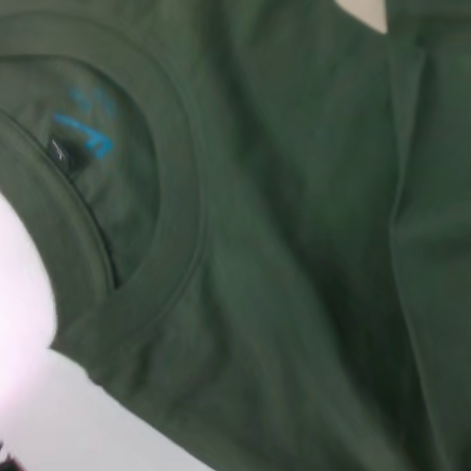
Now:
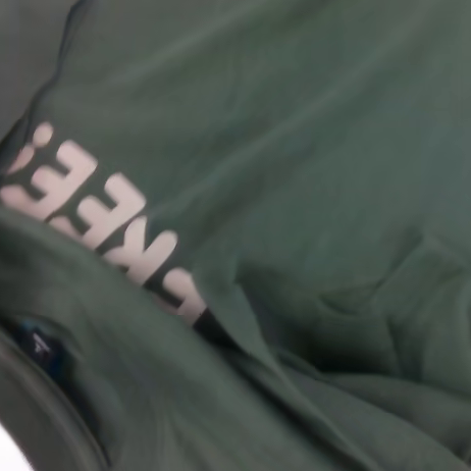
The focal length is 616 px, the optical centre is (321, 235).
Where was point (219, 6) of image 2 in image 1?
out of view
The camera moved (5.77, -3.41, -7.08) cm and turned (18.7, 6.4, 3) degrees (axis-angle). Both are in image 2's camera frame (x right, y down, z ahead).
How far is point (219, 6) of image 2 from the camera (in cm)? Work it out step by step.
In image 1: out of view, so can't triangulate
Depth by eye ~ 42.2 cm
